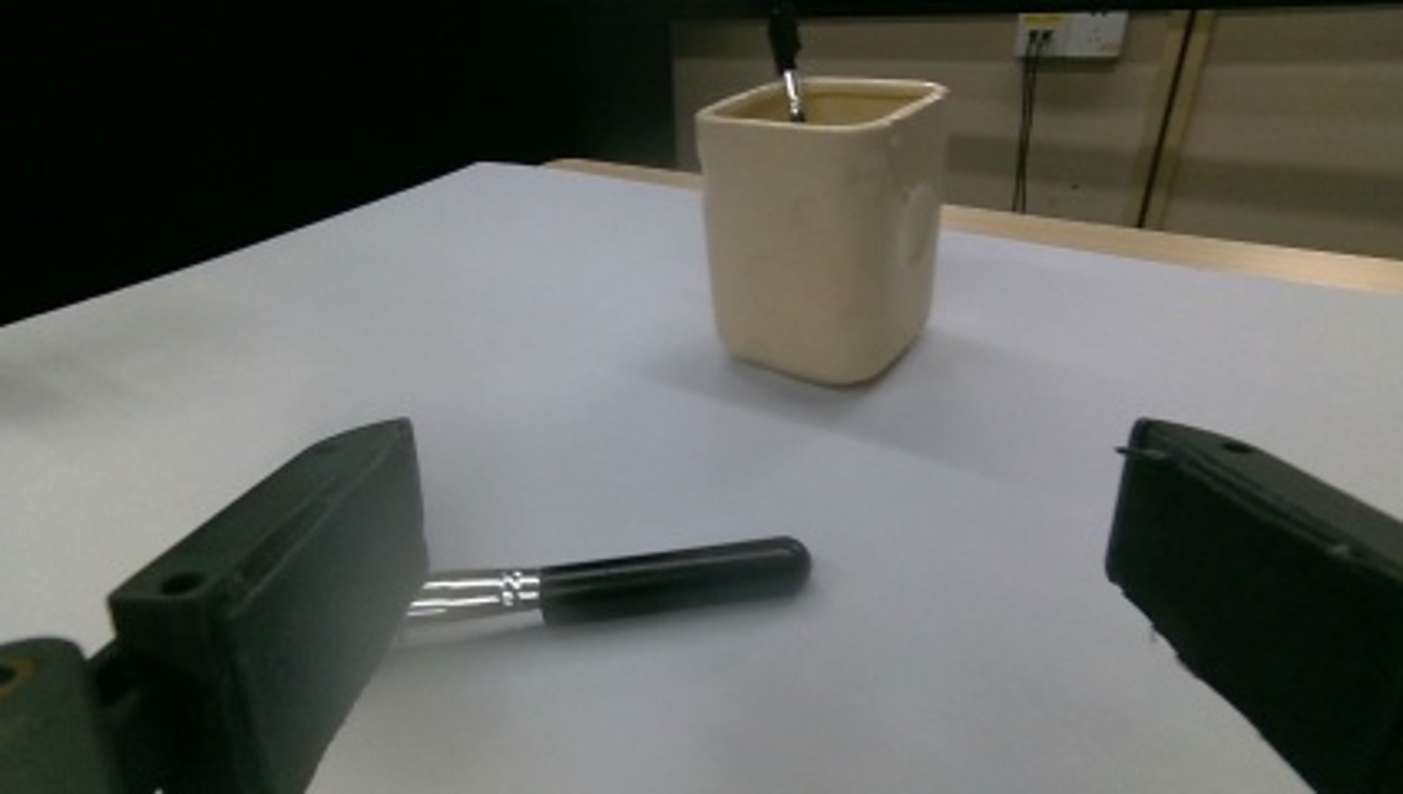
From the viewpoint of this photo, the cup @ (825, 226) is 26.0 cm away.
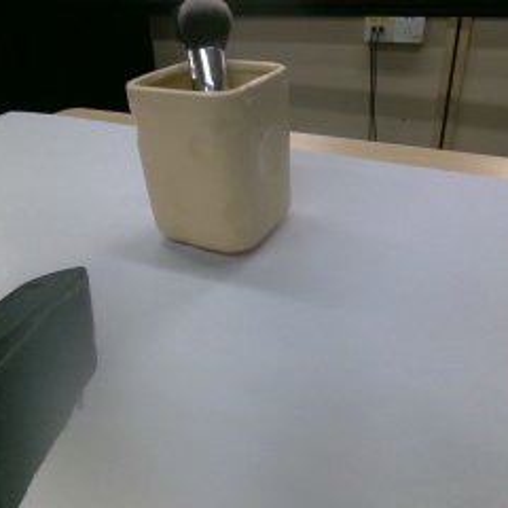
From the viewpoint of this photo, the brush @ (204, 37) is 30.2 cm away.
